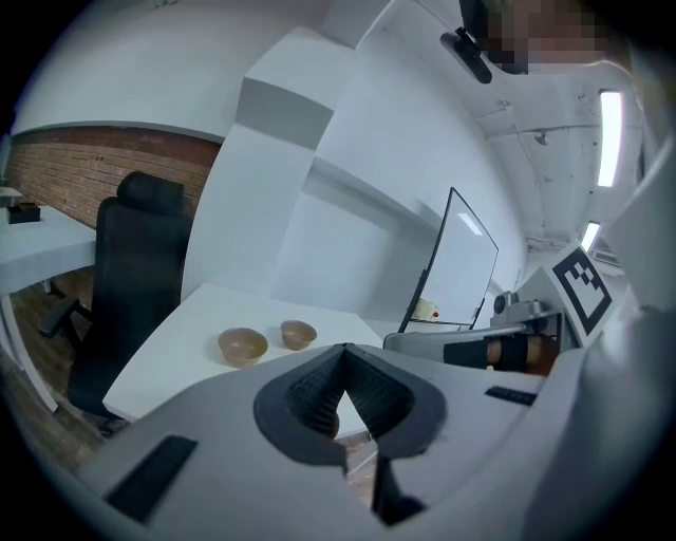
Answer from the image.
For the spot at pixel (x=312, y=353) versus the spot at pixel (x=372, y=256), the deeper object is the spot at pixel (x=372, y=256).
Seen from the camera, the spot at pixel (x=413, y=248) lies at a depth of 116.9cm.
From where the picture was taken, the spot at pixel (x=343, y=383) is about 10.0cm away.
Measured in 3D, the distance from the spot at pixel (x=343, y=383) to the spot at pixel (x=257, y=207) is 69.1cm.
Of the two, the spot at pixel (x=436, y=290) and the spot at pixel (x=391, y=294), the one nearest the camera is the spot at pixel (x=436, y=290).
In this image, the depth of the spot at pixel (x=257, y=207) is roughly 59.6cm.
